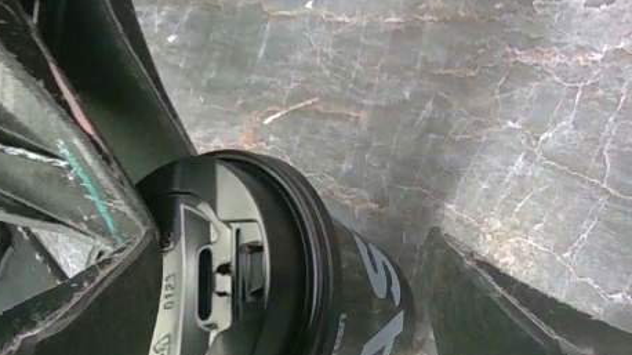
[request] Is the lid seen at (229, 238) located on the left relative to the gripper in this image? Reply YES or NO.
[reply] YES
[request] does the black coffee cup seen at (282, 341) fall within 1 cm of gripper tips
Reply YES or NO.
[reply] NO
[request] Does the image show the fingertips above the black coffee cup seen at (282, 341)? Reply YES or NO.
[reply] YES
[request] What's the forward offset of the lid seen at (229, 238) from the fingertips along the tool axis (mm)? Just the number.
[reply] 6
